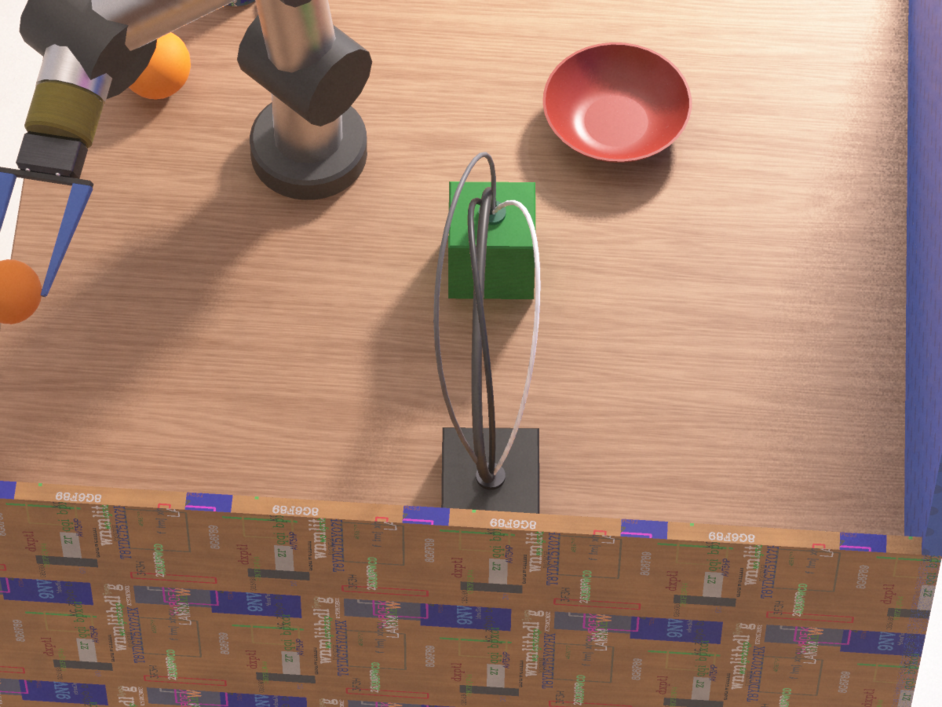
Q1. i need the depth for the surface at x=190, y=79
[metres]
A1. 4.38

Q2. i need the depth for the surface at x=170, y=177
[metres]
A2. 4.30

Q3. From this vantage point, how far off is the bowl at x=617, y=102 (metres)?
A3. 4.36

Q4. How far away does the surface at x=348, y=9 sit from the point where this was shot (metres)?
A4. 4.43

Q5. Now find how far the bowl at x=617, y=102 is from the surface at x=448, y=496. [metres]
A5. 0.57

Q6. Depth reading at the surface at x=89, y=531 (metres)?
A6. 3.90

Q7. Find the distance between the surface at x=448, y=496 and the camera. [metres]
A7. 4.02

